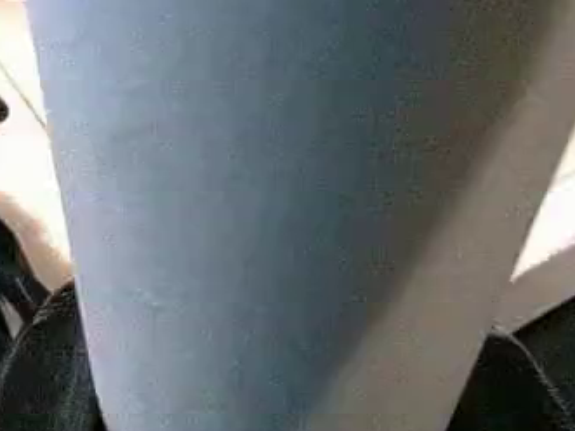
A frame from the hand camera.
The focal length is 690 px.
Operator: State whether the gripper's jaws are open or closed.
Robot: Open, set wide apart
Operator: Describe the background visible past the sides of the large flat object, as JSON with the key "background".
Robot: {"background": "bright, pale surface"}
Operator: Length of the straight line joining the spot near (322,178) and pixel (546,84) in millimetres?
Robot: 16
Operator: Give an estimate of the distance between pixel (440,205) and pixel (372,228). Measure in millimetres.
Robot: 5
Operator: What's the camera depth reading for the spot near (322,178) in millimetres?
Robot: 47
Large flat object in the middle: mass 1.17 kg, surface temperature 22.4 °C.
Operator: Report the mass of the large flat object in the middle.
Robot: 1.17 kg
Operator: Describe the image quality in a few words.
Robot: Soft and grainy
